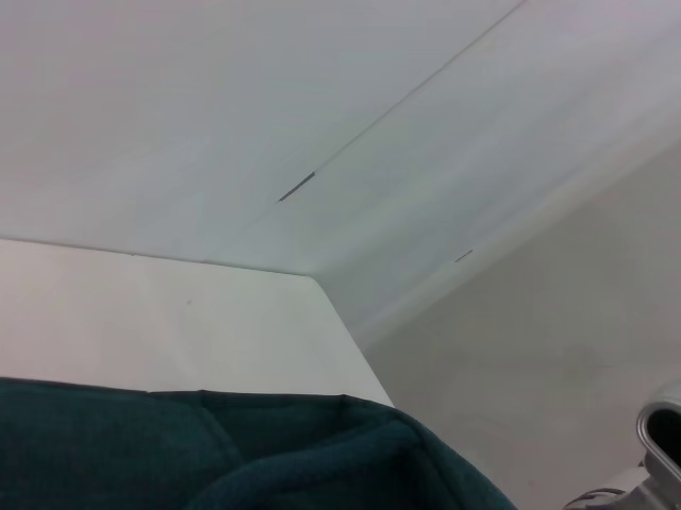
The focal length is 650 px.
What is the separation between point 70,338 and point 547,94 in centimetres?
57.3

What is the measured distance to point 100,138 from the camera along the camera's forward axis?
1.315 feet

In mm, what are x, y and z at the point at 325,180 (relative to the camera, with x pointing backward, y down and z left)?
(-625, -76, 9)

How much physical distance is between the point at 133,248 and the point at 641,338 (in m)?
1.34

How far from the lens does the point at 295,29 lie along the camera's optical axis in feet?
1.33

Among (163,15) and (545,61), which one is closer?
(163,15)

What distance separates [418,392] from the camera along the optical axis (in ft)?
5.50

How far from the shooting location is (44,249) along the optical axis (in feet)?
1.53

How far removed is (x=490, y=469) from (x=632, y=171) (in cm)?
79.7

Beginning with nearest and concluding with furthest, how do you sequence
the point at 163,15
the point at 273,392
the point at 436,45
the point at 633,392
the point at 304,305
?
the point at 163,15, the point at 436,45, the point at 273,392, the point at 304,305, the point at 633,392

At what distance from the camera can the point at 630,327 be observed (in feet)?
5.04

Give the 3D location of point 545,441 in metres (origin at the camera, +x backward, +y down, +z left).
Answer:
(-1.580, 0.445, -0.511)

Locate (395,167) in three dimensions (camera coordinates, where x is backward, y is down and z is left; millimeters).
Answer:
(-694, -98, -66)

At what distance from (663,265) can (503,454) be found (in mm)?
589

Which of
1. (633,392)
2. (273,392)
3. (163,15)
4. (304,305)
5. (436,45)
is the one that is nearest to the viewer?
(163,15)

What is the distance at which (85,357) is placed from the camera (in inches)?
17.20

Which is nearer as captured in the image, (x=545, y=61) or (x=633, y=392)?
(x=545, y=61)

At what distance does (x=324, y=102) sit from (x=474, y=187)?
0.47 m

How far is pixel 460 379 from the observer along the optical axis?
5.399 feet

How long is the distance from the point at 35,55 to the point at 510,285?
4.701 ft

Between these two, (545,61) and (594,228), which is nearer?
(545,61)

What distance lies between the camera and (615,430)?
1.53 meters

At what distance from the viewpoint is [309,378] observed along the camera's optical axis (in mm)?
686
